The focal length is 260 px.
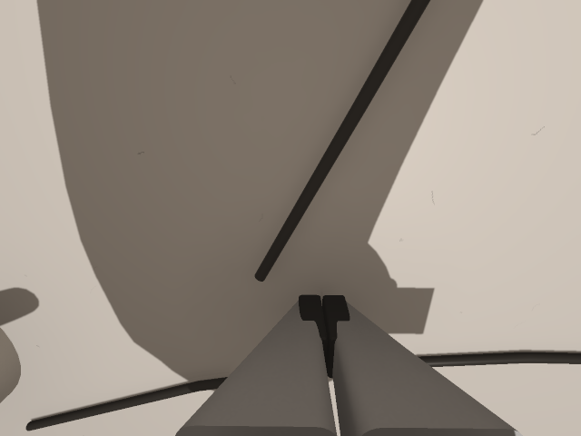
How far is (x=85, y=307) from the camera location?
0.098 meters

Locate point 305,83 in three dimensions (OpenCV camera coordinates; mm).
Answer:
(4, -35, 69)

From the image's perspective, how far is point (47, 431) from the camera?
0.128 metres

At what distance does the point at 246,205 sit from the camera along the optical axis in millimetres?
82

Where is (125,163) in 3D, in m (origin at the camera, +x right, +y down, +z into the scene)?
(-0.049, -0.016, 0.078)

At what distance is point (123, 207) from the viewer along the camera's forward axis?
0.272 feet

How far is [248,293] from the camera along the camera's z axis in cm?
9.5

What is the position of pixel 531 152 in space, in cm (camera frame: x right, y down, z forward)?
(6.8, -1.9, 7.4)

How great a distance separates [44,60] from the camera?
68mm

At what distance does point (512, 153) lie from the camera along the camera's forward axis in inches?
2.94

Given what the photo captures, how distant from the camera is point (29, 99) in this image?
0.072 meters

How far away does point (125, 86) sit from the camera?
70 millimetres
